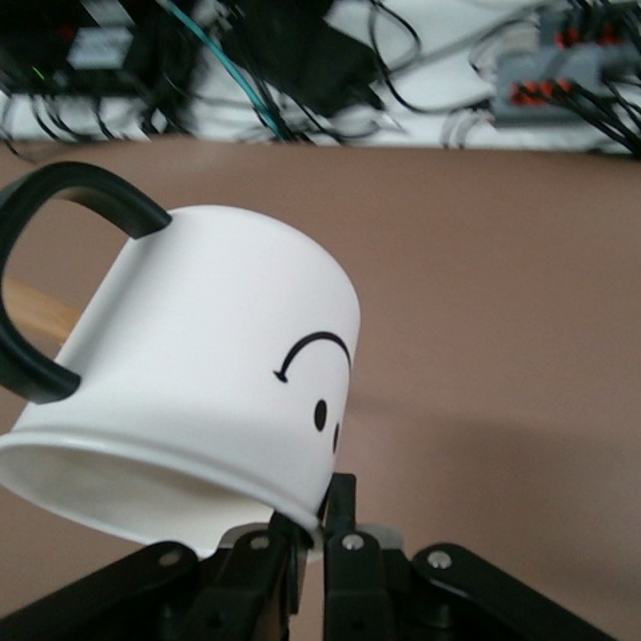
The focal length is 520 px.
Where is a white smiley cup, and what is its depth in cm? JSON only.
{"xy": [182, 417], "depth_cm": 11.6}
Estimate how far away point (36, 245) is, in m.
0.598
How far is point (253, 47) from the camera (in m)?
0.570
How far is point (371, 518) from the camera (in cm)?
42.3
